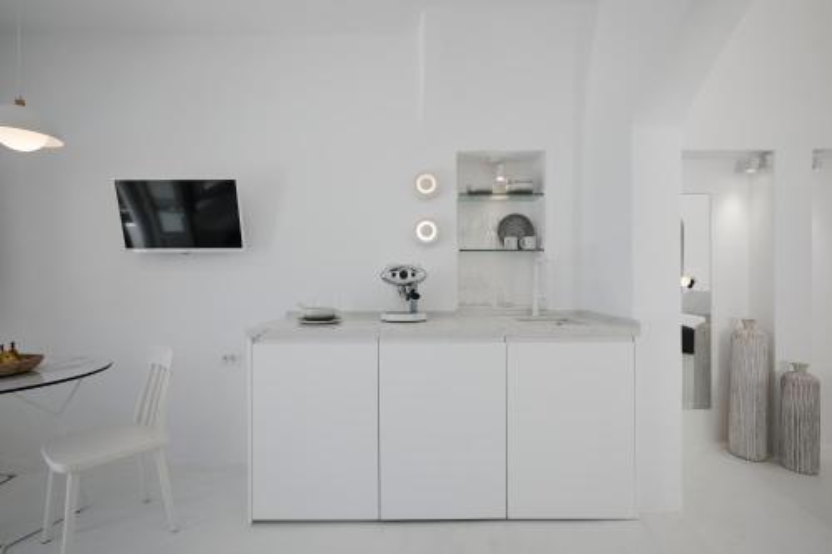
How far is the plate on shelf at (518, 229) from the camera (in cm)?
305.5
